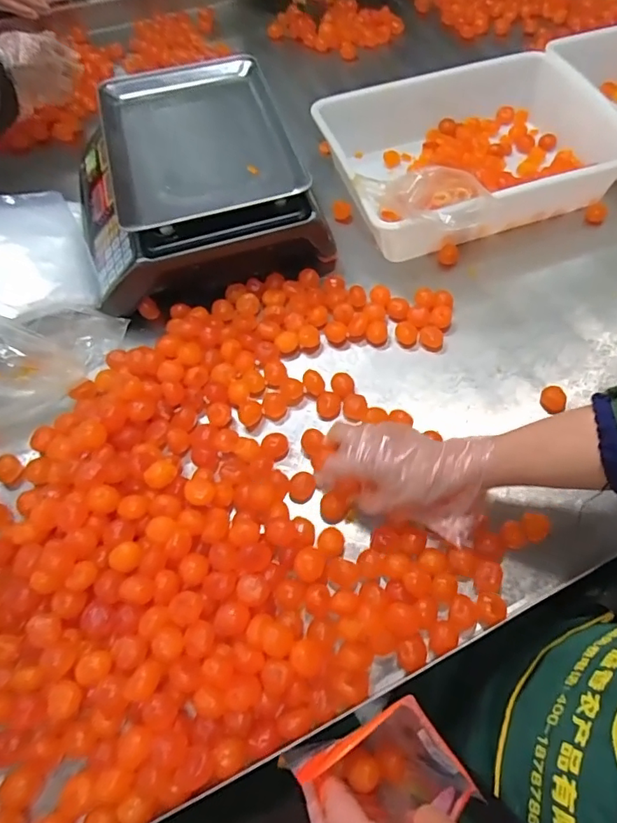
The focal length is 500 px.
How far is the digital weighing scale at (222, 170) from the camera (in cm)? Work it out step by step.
Edges: (82, 223), (306, 170)
Physical size ≈ 33.0 cm
Size in the image = √((306 - 82)² + (223 - 170)²) = 230 px
Distance from the camera = focal length × physical size / size in the image = 500 × 33.0 / 230 = 71.7 cm
